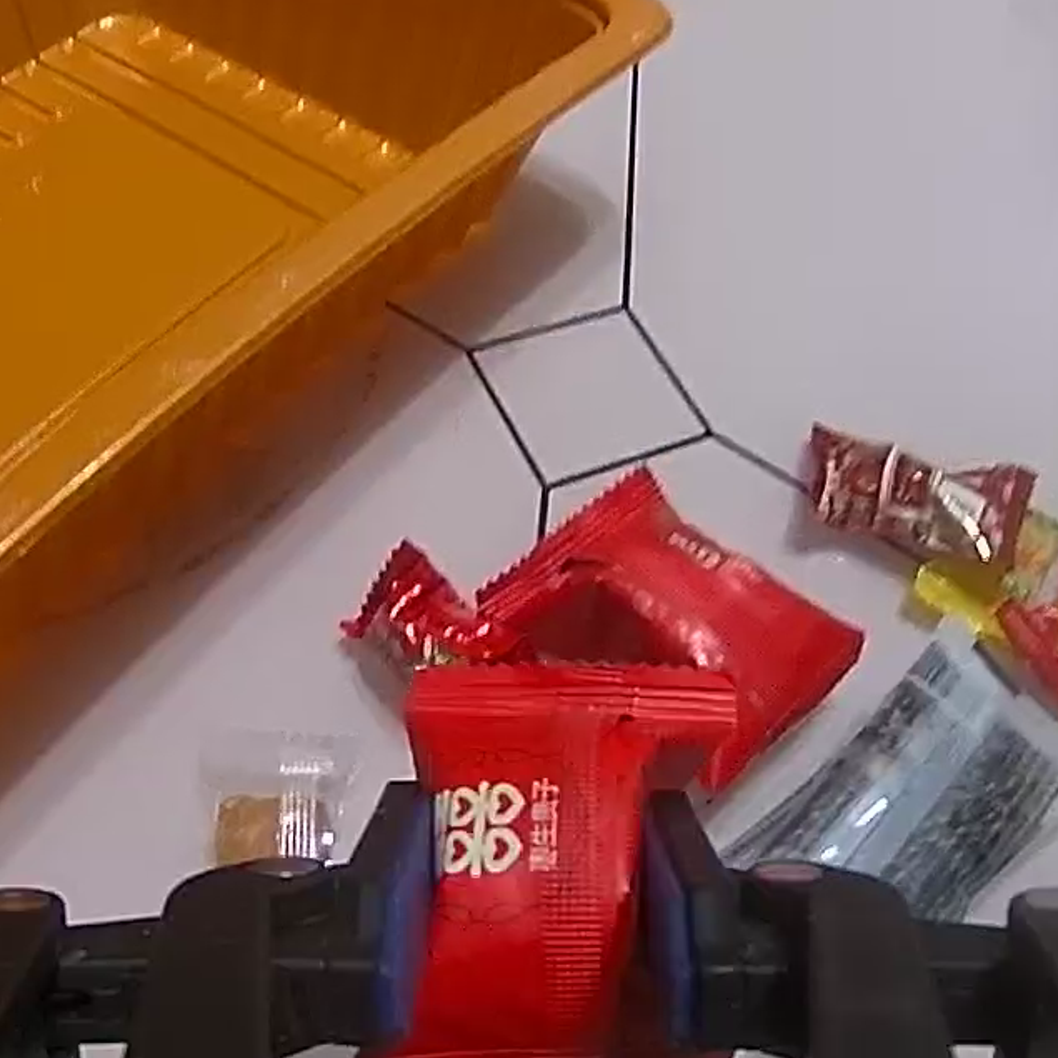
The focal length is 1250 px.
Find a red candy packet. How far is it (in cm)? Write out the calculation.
Position in the image: (623, 582)
Opposite edges: (548, 537), (791, 721)
Apparent span = √((791 - 548)² + (721 - 537)²) = 305 px
Actual span ≈ 6.2 cm
Depth = focal length · actual span / apparent span = 1250 · 6.2 / 305 = 25.4 cm
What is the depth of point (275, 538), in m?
0.269
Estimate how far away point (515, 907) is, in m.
0.136
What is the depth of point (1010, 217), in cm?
36.9
